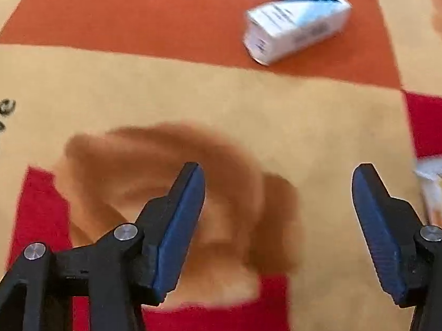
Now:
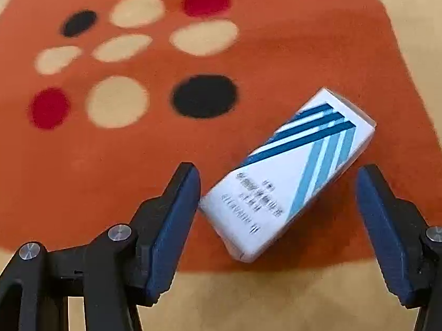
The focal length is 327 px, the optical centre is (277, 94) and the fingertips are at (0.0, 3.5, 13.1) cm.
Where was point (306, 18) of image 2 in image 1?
out of view
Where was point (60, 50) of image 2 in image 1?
out of view
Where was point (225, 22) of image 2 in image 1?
out of view
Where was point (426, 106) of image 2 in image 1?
[386, 20]
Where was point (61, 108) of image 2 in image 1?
out of view
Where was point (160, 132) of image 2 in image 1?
out of view
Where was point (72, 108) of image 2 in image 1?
out of view
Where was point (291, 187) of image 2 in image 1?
[301, 15]
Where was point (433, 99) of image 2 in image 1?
[391, 19]
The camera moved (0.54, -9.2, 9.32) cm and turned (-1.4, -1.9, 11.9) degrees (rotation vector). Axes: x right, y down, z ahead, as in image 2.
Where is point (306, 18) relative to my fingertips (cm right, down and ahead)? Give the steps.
Same point in image 1: out of view, so can't triangulate
Depth by eye ≈ 19.9 cm
Right of the camera = (x - centre x) · depth / focal length = (306 - 277) · 19.9 / 327 = 1.8 cm
Down from the camera = (y - centre y) · depth / focal length = (18 - 94) · 19.9 / 327 = -4.6 cm
Offset = (right, down, depth) - fingertips = (1.8, -4.6, 19.9) - (0.0, 3.5, 13.1) = (1.8, -8.1, 6.8) cm
If I closed now, would that point be between the fingertips? no
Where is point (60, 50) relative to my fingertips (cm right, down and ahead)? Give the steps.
Same point in image 1: out of view, so can't triangulate
Depth by eye ≈ 19.1 cm
Right of the camera ≈ -15.3 cm
Down from the camera ≈ -3.1 cm
Offset = (right, down, depth) - fingertips = (-15.3, -3.1, 19.1) - (0.0, 3.5, 13.1) = (-15.3, -6.6, 6.0) cm
If I closed now, would that point be between the fingertips? no
